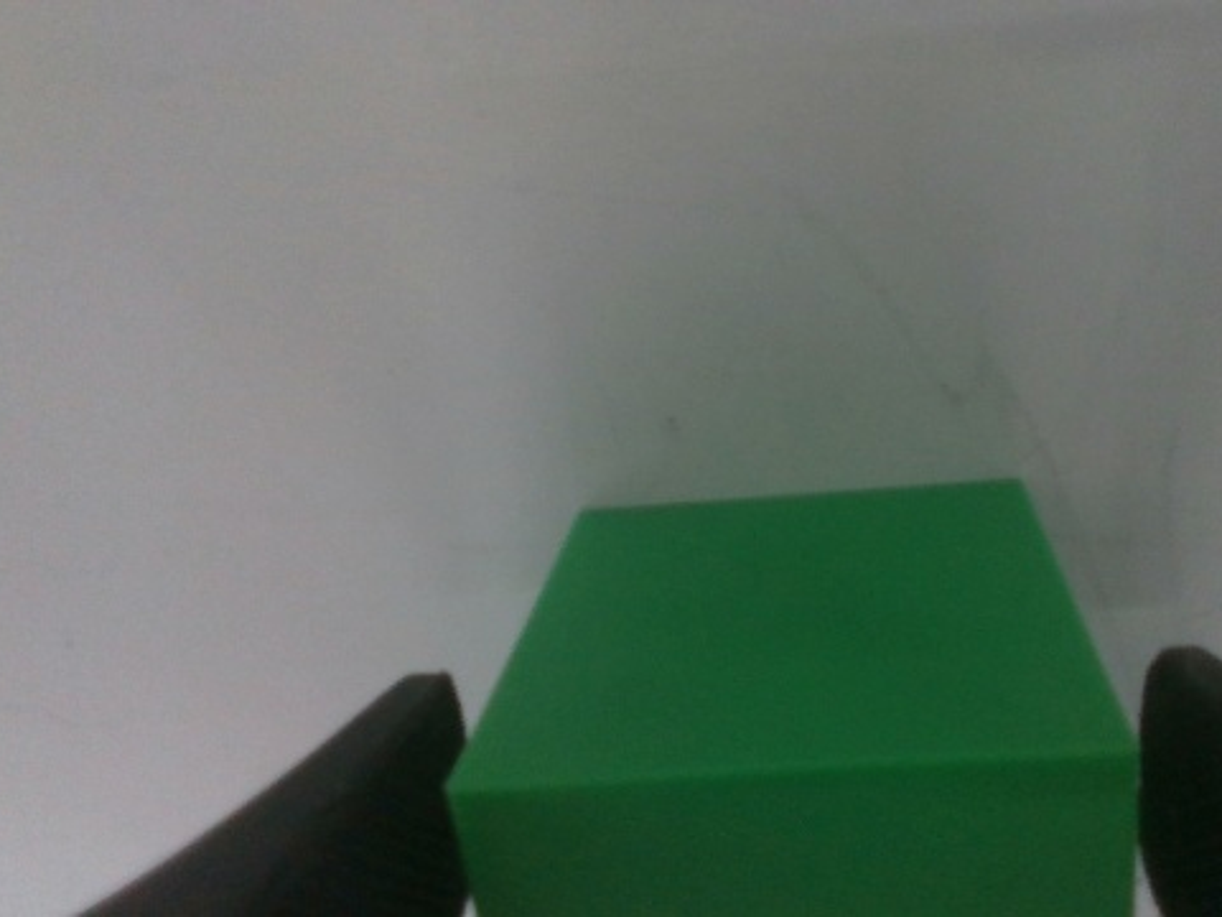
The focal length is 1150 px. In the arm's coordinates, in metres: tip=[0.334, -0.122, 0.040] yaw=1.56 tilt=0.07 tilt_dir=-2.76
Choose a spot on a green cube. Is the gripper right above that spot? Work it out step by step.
Green cube: pixel (805, 689)
Where the gripper would land: (822, 740)
Error right in the image ≈ -0.001 m
Error up in the image ≈ 0.014 m
Image right, in the arm's axes = (cos(yaw), sin(yaw)) = (cos(1.56), sin(1.56)) = (0.011, 1.000)
Image up, in the arm's axes = (-sin(yaw), cos(yaw)) = (-1.000, 0.011)
Move = error right · image right + error up · image up = -0.001 · (0.011, 1.000) + 0.014 · (-1.000, 0.011) = (-0.014, -0.001) m
New position = tip + move = (0.334, -0.122) + (-0.014, -0.001) = (0.320, -0.123) m
Distance to move = √((-0.014)² + (-0.001)²) = 0.014 m
Lined up (within 0.02 m)? 0.014 < 0.02, so yes
